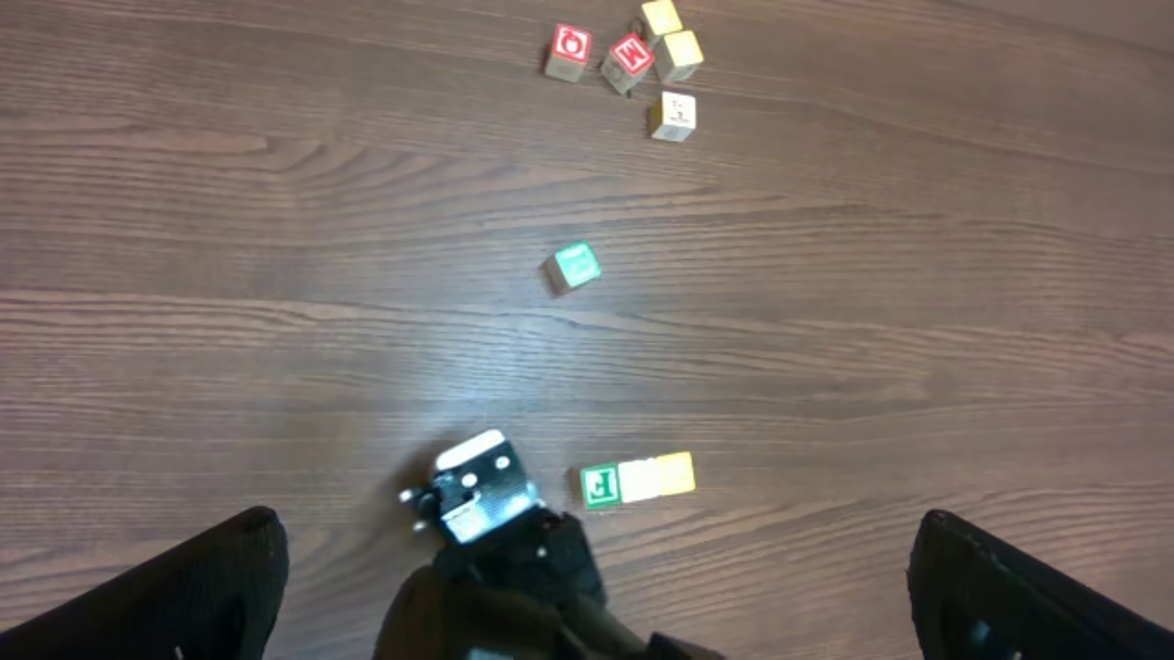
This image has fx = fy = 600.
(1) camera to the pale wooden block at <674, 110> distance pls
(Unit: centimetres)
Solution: 50.6
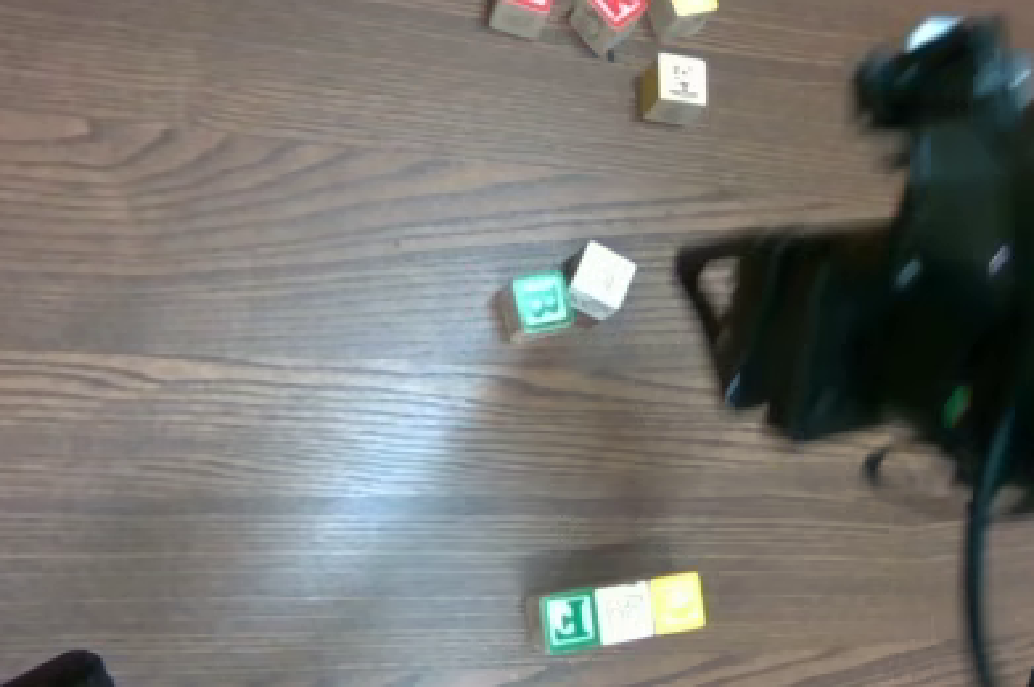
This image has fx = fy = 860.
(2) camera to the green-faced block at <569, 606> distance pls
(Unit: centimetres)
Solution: 44.4
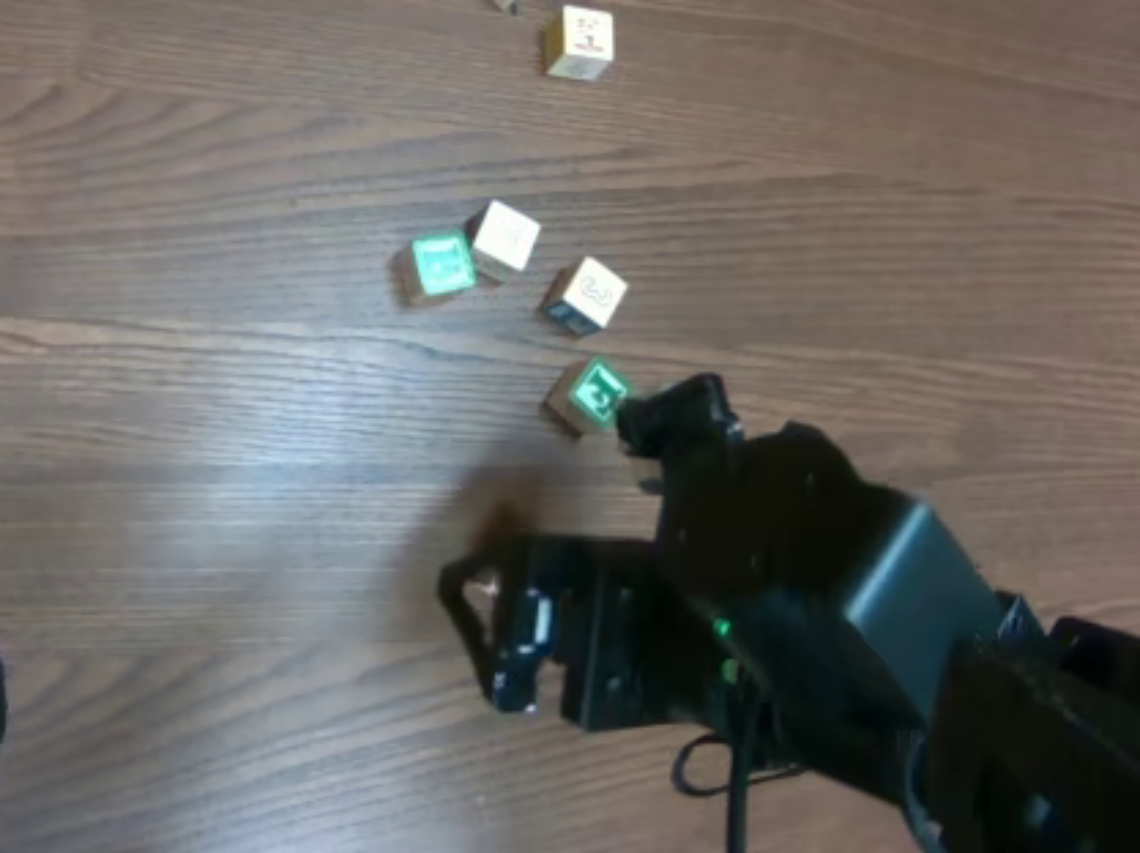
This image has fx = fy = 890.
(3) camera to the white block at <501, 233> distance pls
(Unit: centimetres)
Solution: 47.4
